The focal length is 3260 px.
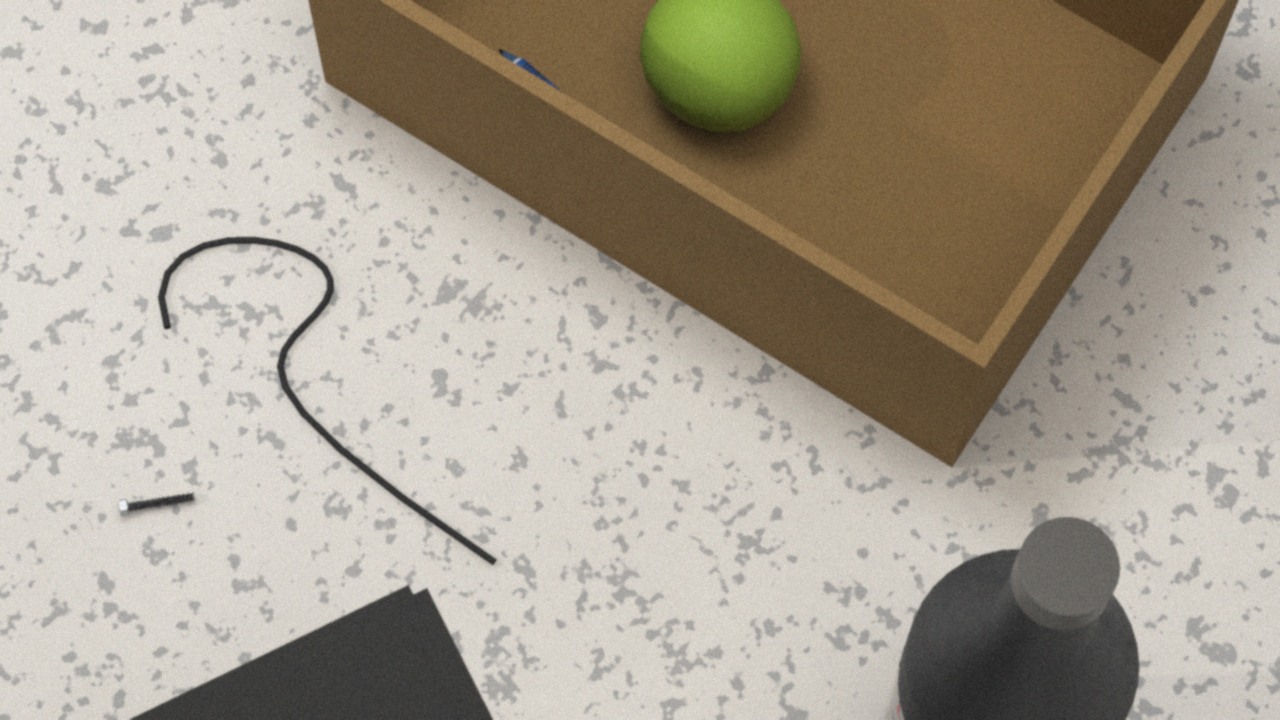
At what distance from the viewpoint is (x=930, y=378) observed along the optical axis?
120.7 centimetres

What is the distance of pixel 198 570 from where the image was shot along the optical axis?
1.263 m

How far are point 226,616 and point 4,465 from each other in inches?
4.26

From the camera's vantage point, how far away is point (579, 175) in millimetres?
1245

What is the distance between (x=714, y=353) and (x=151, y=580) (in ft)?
0.780

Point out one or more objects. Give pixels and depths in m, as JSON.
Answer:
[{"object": "bolt", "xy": [153, 502], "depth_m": 1.267}]

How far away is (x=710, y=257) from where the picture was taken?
1.237 metres

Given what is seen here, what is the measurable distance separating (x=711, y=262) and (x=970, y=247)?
124 millimetres

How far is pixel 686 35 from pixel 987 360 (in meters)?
0.195

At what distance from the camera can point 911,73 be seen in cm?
133.1

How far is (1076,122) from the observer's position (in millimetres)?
1324

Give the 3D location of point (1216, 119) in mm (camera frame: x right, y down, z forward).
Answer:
(235, -98, 1328)

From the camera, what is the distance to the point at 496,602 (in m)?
1.259

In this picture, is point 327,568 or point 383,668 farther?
point 327,568

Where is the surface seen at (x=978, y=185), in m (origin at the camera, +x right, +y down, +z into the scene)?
(0.137, -0.070, 1.315)

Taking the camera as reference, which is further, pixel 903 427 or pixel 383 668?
pixel 903 427

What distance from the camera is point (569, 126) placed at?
1206 millimetres
